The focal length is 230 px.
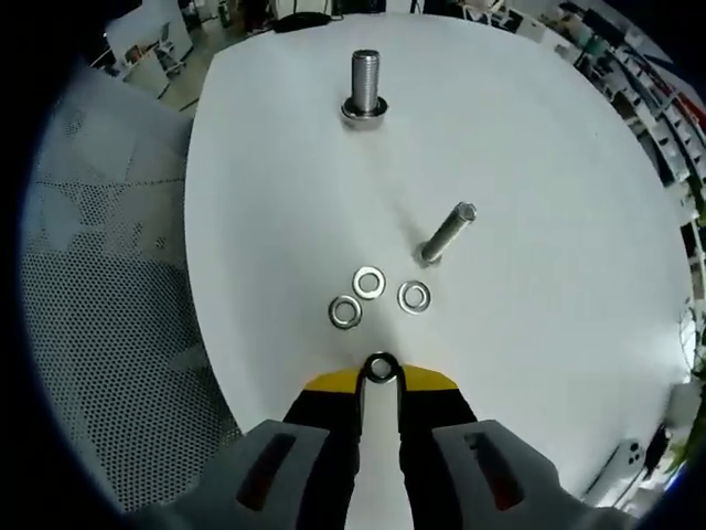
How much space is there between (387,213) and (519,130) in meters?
0.19

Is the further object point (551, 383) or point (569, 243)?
point (569, 243)

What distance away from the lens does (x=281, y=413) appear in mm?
115

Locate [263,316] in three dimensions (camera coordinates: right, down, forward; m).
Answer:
(-0.066, 0.031, 0.130)

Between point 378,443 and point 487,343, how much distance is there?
9.3 centimetres

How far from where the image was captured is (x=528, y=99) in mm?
214

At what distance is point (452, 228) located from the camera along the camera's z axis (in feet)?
0.32

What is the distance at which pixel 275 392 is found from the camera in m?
0.12

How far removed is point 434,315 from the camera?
0.442ft

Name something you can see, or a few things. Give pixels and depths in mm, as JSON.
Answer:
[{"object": "thin stud", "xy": [445, 234], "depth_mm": 105}, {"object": "table", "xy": [530, 166], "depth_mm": 173}, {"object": "washer", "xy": [381, 368], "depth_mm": 125}]

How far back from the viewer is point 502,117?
19.0 centimetres

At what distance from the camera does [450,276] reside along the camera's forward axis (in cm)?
14.1

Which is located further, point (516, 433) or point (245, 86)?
point (245, 86)

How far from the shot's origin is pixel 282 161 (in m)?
0.16

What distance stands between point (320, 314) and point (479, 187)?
147 mm

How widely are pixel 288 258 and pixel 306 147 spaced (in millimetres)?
92

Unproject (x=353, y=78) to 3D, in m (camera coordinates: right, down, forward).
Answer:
(-0.012, -0.133, 0.128)
